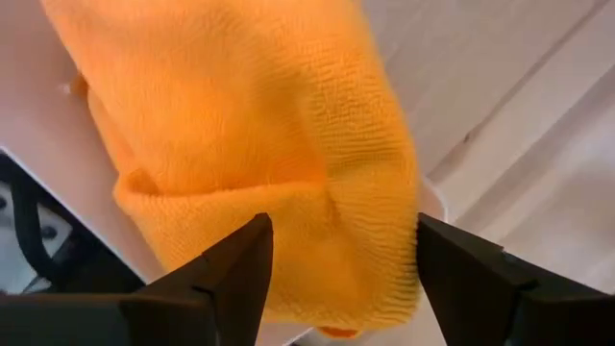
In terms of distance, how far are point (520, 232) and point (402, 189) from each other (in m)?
0.242

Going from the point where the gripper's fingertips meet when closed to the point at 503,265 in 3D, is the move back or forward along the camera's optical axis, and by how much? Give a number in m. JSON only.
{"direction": "back", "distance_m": 0.043}

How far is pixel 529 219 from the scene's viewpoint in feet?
0.903

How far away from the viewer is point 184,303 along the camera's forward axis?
1.95 inches

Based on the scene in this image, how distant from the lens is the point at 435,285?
86 mm

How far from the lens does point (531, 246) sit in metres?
0.285

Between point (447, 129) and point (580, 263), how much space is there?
0.690ft

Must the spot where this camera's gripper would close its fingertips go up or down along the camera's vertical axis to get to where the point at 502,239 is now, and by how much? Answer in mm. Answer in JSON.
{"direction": "down", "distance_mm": 38}

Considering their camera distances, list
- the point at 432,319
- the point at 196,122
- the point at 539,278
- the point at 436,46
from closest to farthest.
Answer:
the point at 539,278 → the point at 196,122 → the point at 436,46 → the point at 432,319

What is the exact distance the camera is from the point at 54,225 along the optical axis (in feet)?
0.614

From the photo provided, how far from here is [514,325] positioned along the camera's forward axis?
0.057 m

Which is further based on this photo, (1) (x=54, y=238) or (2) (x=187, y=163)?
(1) (x=54, y=238)

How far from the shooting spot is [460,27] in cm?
21.6

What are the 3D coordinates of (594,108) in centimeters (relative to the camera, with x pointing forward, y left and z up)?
(25.1, -23.2, 5.6)

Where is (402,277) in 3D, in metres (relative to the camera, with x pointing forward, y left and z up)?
(0.102, -0.030, -0.033)

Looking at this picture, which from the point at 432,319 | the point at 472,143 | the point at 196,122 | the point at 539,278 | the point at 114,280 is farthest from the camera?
the point at 432,319

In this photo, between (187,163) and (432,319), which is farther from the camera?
(432,319)

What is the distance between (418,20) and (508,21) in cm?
6.9

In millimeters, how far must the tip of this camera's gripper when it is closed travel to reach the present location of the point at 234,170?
59

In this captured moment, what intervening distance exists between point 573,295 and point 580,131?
27.8cm

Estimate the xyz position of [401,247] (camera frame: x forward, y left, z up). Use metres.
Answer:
(0.101, -0.030, -0.023)

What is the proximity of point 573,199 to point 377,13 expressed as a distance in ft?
0.790

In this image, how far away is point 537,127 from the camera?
249 millimetres

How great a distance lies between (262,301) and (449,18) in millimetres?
219

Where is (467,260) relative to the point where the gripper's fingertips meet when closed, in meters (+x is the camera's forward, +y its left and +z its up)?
(-0.038, -0.026, 0.000)

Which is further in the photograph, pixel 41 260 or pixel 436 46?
pixel 436 46

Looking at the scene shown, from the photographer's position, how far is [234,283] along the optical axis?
7.0cm
